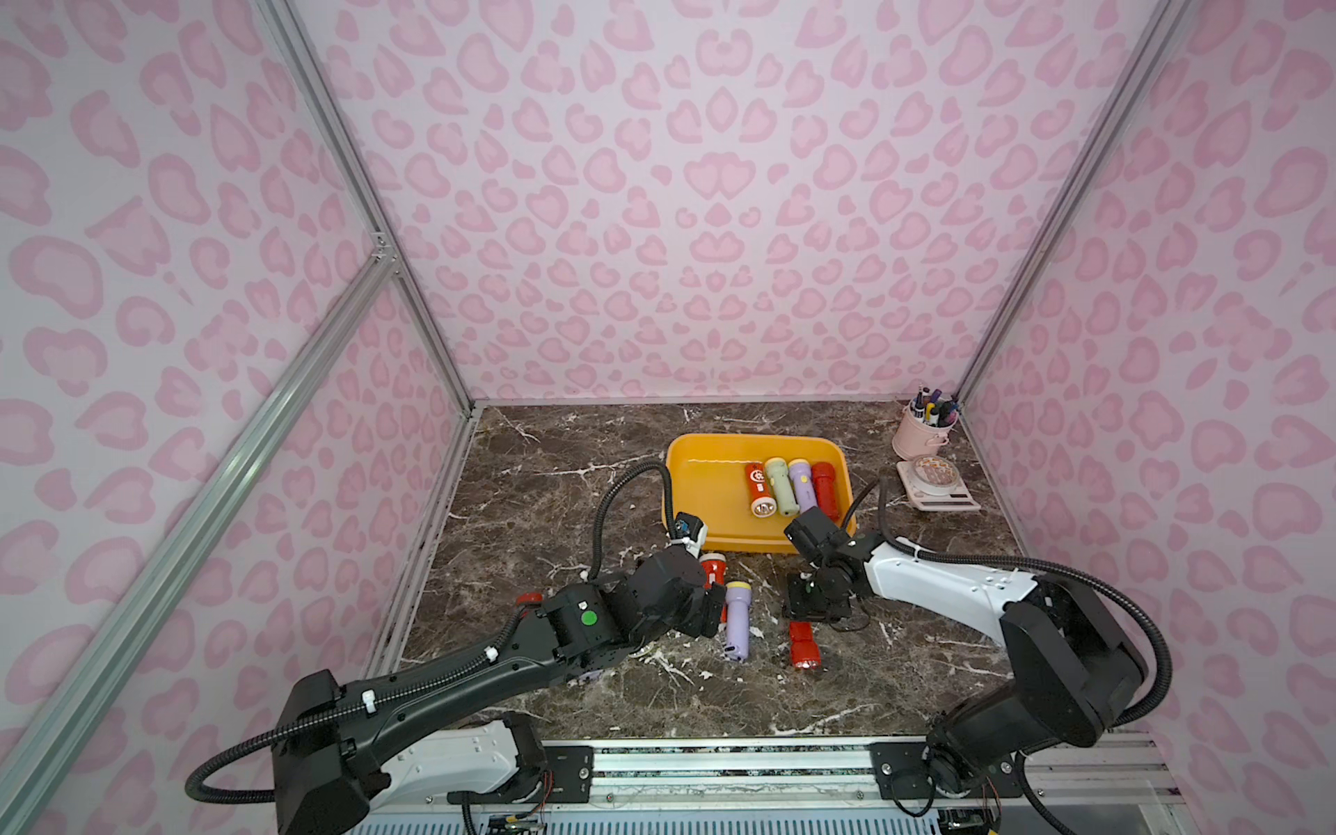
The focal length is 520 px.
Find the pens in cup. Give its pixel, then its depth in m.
(929, 407), 1.021 m
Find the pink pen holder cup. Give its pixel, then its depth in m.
(916, 440), 1.053 m
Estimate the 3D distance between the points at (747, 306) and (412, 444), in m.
0.748
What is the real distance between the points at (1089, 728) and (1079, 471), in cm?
63.9
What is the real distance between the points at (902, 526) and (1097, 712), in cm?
59.0
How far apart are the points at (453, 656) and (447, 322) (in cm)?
83.0
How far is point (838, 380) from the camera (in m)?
1.245
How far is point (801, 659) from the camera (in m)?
0.829
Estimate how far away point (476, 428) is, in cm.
120.4
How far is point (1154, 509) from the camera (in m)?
0.780
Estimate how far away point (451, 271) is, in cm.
101.1
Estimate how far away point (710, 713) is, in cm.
80.5
